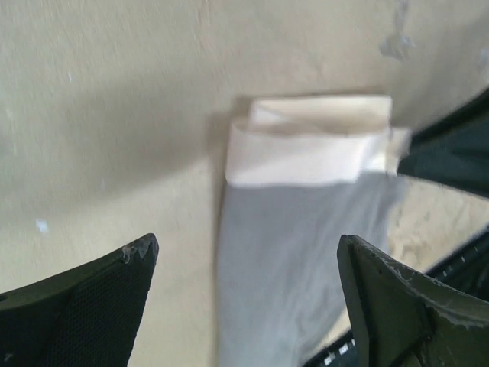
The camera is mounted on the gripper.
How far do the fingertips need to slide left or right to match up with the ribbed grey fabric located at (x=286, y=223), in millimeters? Roughly 19 mm to the right for the ribbed grey fabric located at (x=286, y=223).
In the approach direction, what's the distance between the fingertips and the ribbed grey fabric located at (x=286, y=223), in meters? About 0.070 m, forward only.
